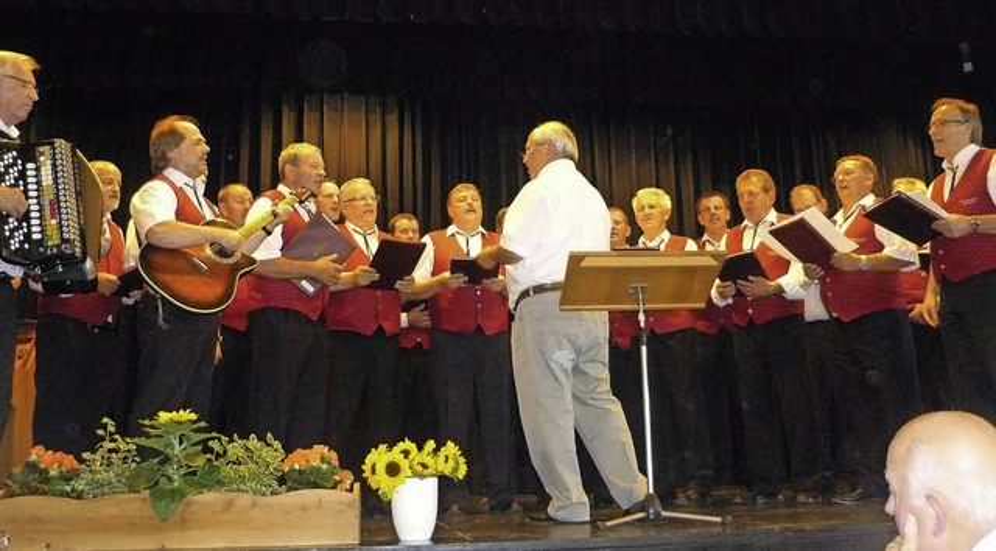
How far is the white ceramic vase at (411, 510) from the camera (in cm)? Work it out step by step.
Endpoints: (414, 477), (414, 544)
Physical size ≈ 24.0 cm
Size in the image = 544 - 477 = 67 px
Focal length ≈ 930 px
Distance from the camera = focal length · physical size / size in the image = 930 · 24.0 / 67 = 333.1 cm
